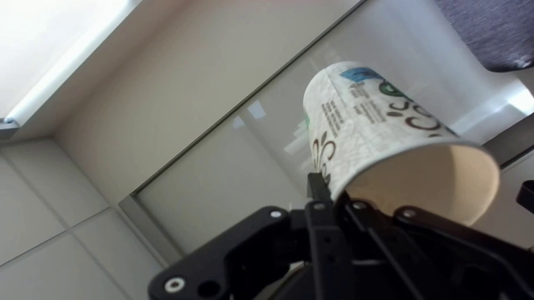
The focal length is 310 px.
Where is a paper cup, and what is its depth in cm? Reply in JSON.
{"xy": [438, 174], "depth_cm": 17.8}
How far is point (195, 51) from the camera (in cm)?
142.5
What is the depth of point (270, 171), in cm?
148.5
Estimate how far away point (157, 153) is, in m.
1.500
